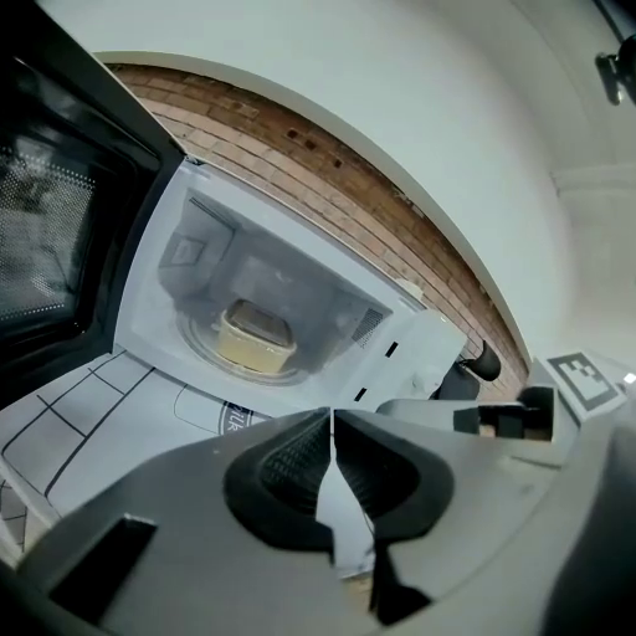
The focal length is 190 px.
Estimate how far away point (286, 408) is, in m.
0.236
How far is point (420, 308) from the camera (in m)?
0.237
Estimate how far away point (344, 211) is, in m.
0.608
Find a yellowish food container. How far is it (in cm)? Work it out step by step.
Pixel: (255, 338)
Edge pixels: (221, 321), (290, 356)
Size in pixels = sqrt((290 - 221)**2 + (356 - 321)**2) = 77 px
Physical size ~ 10.3 cm
Distance from the camera = focal length * physical size / size in pixels = 190 * 10.3 / 77 = 25.4 cm
